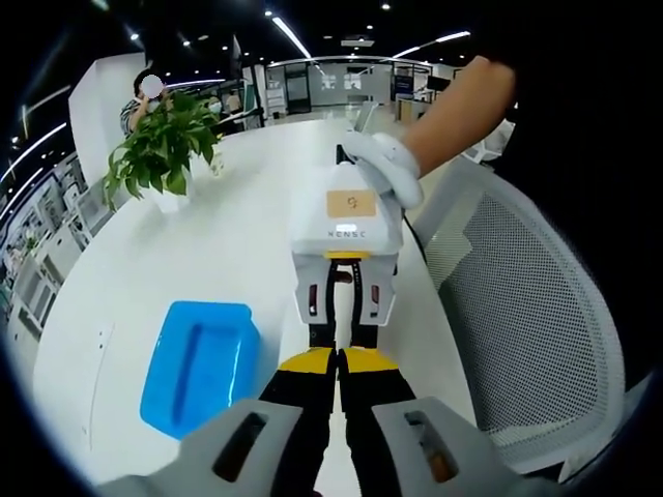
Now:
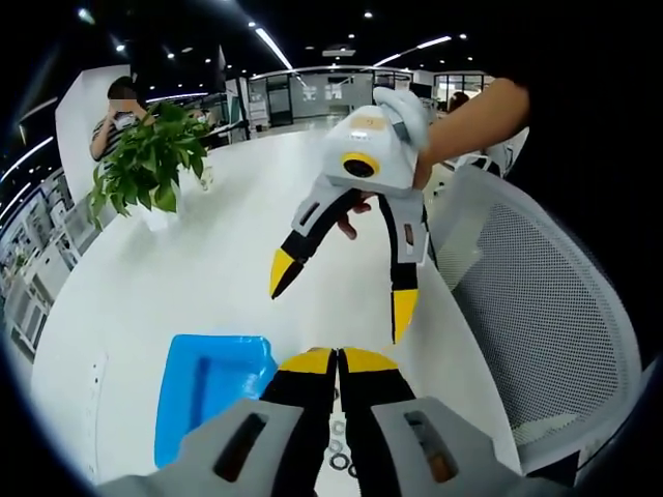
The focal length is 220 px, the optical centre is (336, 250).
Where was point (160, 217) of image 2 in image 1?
[171, 200]
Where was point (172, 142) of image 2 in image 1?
[183, 130]
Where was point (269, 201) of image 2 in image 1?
[275, 187]
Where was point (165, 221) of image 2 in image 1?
[176, 203]
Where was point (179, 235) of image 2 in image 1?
[189, 216]
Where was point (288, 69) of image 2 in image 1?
[306, 58]
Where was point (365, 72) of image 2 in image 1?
[384, 63]
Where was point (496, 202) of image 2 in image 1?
[486, 197]
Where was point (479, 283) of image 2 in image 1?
[464, 278]
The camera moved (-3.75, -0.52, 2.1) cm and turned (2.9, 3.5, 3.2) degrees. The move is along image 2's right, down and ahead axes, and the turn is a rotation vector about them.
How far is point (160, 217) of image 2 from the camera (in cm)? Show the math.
Match in image 1: (171, 200)
Lens distortion: too large to triangulate
Estimated depth ≈ 44.8 cm
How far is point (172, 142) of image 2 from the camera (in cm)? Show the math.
Match in image 1: (183, 130)
Lens distortion: too large to triangulate
Estimated depth ≈ 34.8 cm
